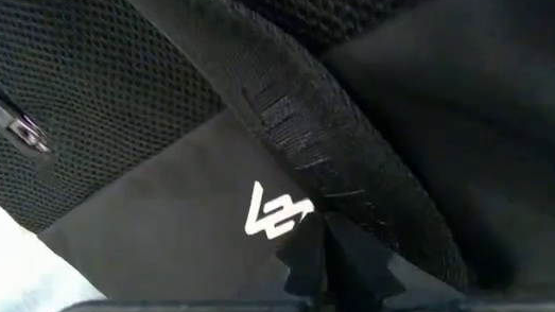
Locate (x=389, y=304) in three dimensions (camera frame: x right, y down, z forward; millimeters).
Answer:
(18, 24, 54)

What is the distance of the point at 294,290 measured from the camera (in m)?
0.059

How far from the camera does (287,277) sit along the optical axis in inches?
2.50

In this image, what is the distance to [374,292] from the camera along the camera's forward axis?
59 millimetres

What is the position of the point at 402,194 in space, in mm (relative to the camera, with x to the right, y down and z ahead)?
(42, 13, 112)

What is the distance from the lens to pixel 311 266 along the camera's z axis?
0.223ft

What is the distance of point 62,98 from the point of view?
13.5 cm

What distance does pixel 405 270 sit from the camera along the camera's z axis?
6.5cm

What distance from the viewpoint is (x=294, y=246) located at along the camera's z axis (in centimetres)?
7.8

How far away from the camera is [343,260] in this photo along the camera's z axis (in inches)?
3.09

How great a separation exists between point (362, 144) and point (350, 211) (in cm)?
2.5

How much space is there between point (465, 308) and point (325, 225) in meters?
0.059

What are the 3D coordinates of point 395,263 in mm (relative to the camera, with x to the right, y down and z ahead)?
(24, 22, 68)

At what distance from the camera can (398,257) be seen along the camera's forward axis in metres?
0.071
